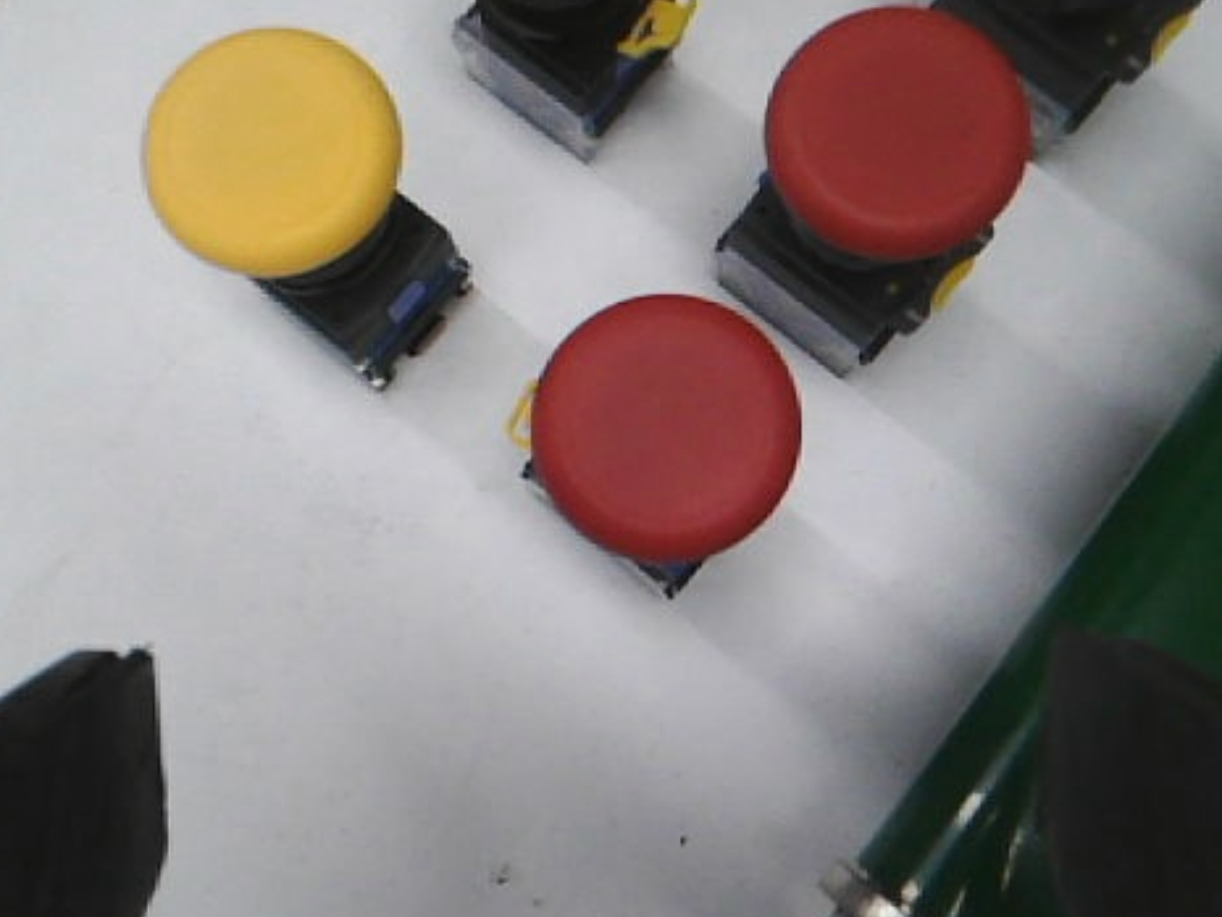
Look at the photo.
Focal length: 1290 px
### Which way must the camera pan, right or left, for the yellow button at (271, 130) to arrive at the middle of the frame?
left

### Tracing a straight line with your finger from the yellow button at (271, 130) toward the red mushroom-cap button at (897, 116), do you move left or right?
right

